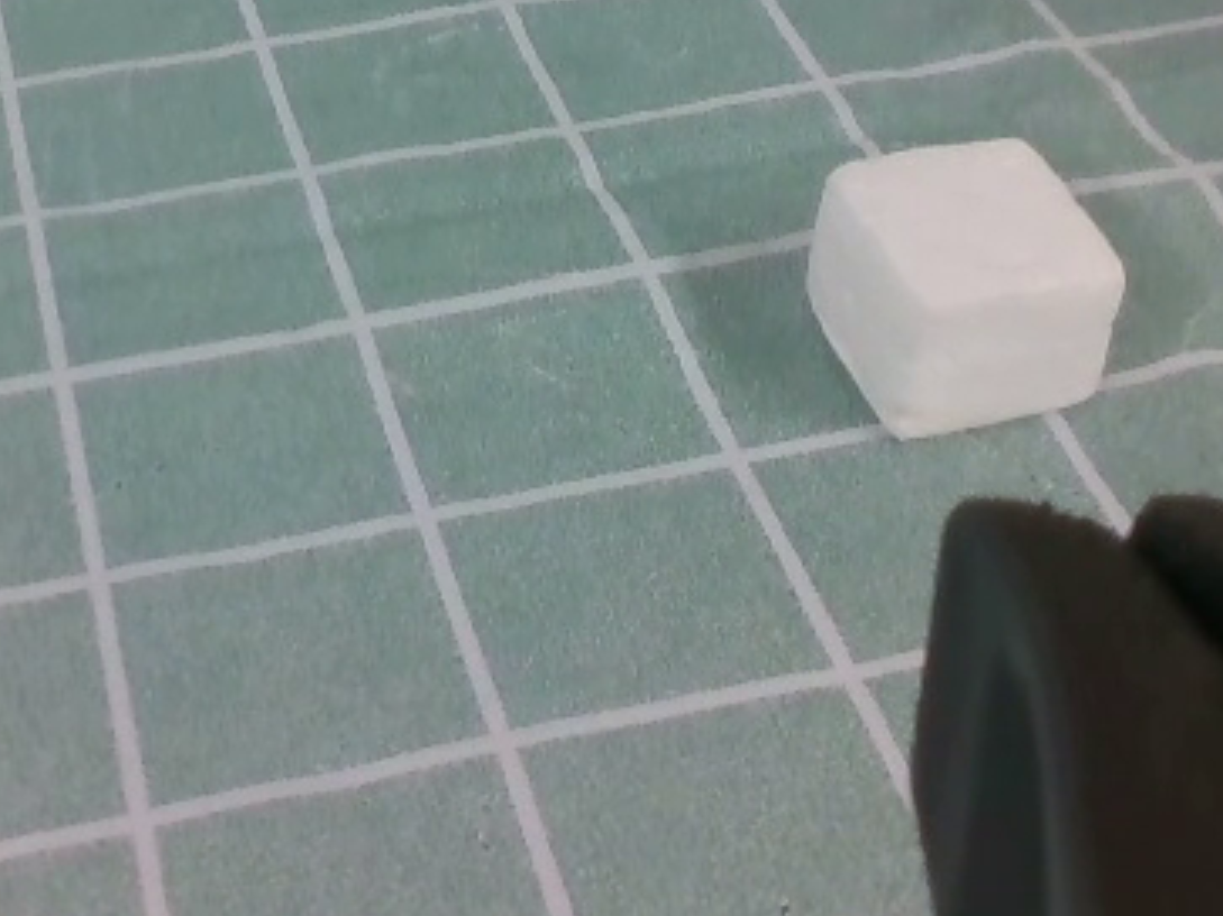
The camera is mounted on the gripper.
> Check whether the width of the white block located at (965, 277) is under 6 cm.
yes
